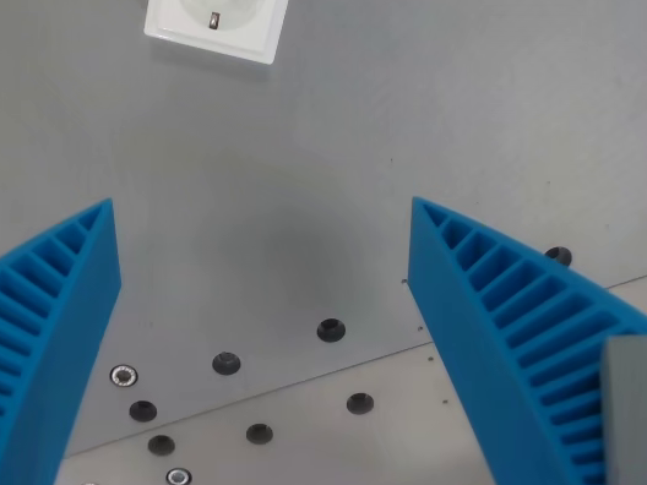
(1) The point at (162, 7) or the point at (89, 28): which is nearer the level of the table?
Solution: the point at (89, 28)
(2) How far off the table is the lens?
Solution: 38.9cm
